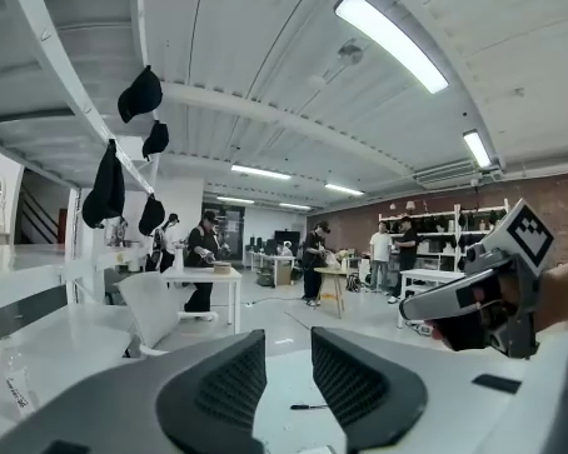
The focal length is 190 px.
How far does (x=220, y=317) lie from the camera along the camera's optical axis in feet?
8.205

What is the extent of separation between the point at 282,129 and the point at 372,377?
10.469ft

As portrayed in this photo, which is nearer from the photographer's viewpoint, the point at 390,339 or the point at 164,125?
the point at 164,125

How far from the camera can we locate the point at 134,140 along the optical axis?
3085 mm

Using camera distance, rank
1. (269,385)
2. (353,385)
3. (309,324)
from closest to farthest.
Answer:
(353,385) → (269,385) → (309,324)

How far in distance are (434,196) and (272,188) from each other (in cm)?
402.9

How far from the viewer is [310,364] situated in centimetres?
60.1

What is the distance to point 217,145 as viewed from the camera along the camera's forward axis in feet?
11.114

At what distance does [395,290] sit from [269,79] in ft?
14.584

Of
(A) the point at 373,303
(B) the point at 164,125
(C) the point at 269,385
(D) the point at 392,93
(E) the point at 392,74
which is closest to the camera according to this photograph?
(C) the point at 269,385

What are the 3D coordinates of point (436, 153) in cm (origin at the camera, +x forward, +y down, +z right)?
(283.1, -140.7, 283.3)

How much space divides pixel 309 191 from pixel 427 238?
3116 millimetres

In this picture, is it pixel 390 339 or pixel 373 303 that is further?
pixel 373 303

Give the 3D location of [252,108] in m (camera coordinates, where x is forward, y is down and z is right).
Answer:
(2.179, -1.530, -0.409)

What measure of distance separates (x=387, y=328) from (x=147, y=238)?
2958 mm

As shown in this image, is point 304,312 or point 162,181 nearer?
point 304,312

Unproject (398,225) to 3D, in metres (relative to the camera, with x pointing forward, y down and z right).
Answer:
(4.146, -0.044, 2.773)

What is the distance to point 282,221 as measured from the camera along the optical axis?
5.191 m

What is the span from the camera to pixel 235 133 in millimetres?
2971

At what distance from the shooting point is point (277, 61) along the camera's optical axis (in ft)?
5.182

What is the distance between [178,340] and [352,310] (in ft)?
9.295

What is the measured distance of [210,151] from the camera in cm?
362.1

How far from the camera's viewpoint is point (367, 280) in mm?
4700
